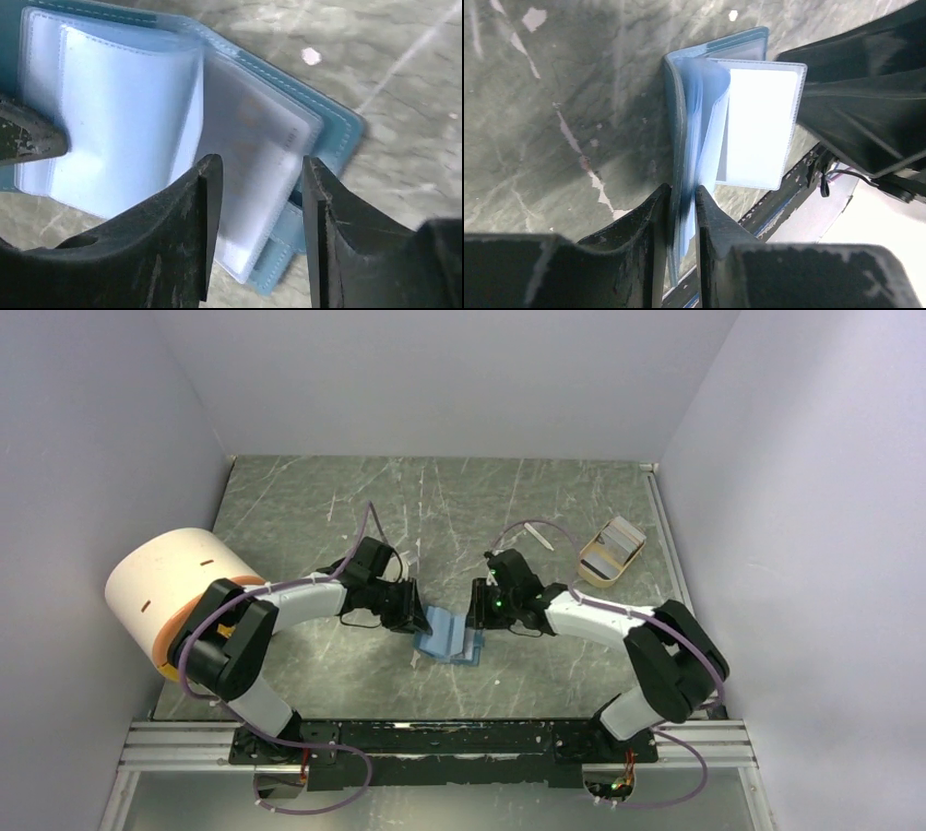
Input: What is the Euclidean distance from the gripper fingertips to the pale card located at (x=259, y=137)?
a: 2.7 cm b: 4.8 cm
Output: a: 2.7 cm
